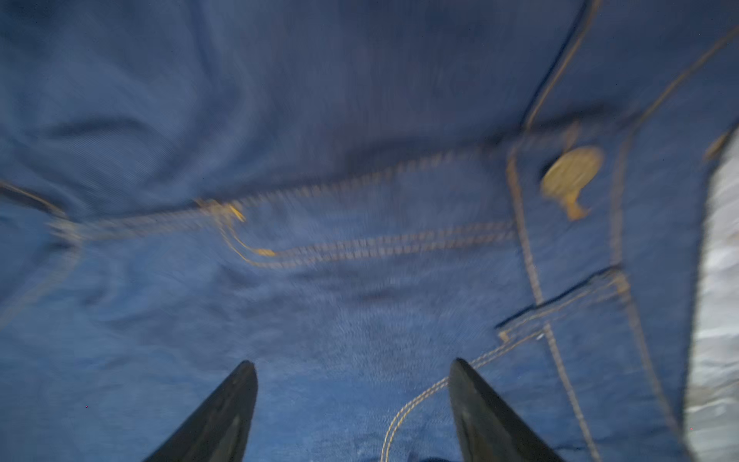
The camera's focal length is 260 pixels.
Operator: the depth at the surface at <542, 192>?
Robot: Estimated at 12.4 cm.
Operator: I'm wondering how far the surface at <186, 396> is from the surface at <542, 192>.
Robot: approx 28.5 cm
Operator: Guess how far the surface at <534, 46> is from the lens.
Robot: Maybe 10.6 cm.
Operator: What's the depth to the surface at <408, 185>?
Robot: 13.4 cm.
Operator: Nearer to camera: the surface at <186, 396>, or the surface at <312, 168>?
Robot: Going with the surface at <312, 168>.
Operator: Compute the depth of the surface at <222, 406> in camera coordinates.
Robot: The depth is 7.1 cm.
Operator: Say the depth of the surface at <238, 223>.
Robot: Maybe 15.6 cm.
